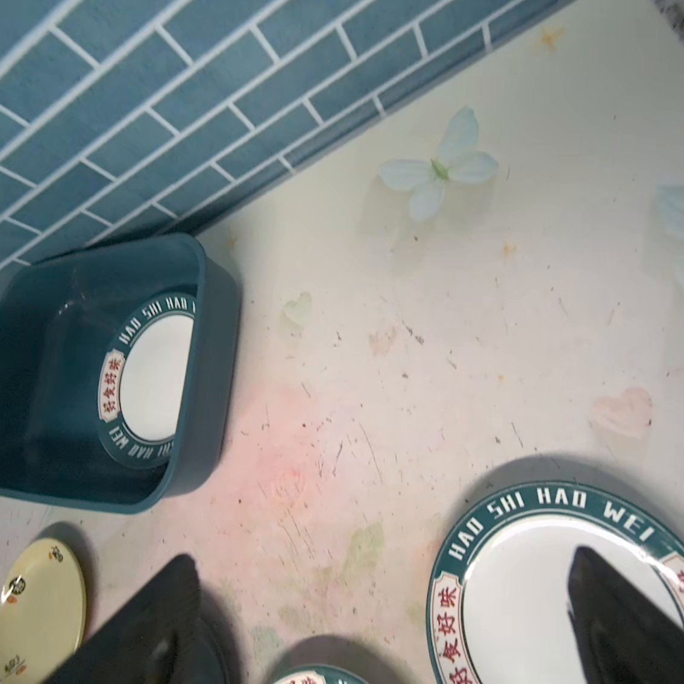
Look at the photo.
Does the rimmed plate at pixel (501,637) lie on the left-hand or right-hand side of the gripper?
Right.
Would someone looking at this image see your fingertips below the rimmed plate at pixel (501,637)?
No.
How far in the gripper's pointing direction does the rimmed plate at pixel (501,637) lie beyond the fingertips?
0.105 meters.
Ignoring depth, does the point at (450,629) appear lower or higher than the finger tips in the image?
Lower.
